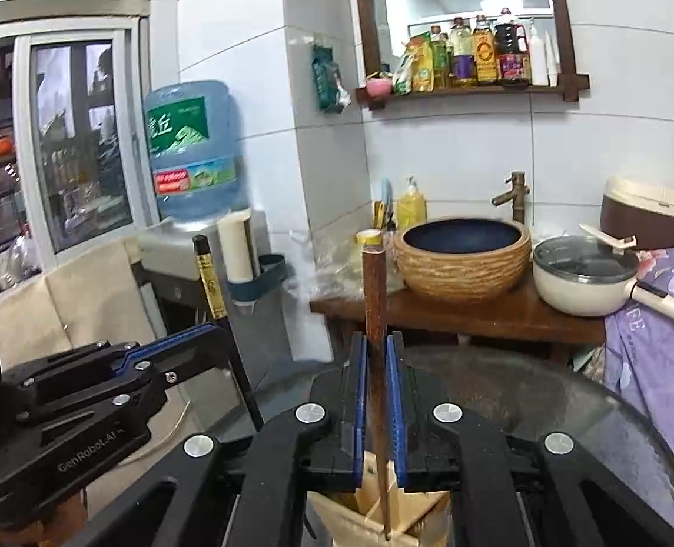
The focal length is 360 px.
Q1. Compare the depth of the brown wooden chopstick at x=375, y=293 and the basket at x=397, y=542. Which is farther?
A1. basket

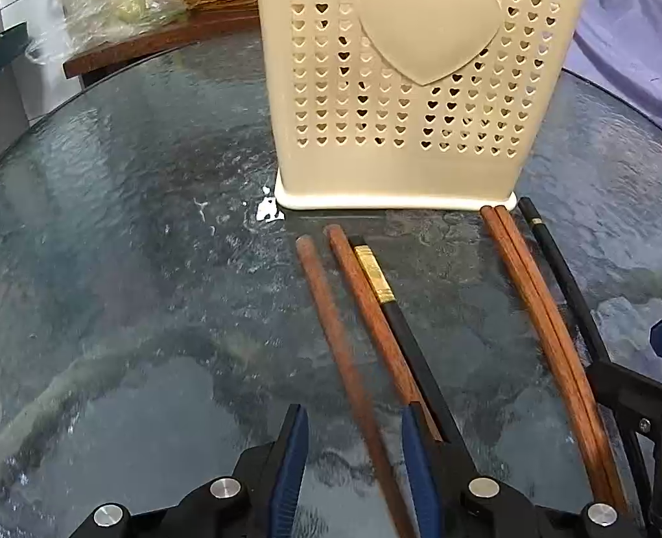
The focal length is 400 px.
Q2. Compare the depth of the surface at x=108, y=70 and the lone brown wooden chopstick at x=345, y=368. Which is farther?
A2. surface at x=108, y=70

